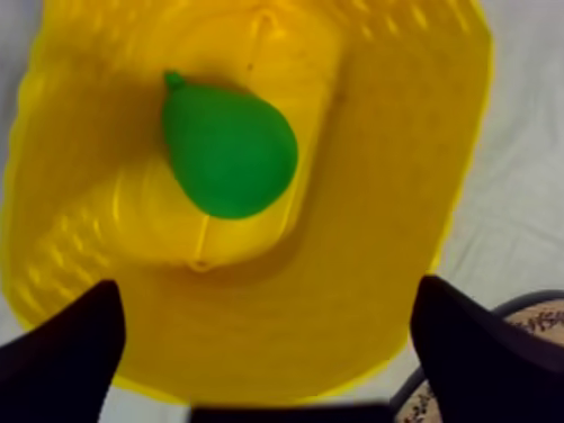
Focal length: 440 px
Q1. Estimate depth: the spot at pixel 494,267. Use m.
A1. 0.334 m

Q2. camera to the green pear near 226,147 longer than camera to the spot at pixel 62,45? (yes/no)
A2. yes

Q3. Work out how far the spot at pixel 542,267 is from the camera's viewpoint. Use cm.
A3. 34.3 cm

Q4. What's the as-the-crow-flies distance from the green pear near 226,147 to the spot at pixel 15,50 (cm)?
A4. 16.6 cm

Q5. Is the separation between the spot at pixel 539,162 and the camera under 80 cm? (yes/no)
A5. yes

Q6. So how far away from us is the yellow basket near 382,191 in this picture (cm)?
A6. 23.2 cm

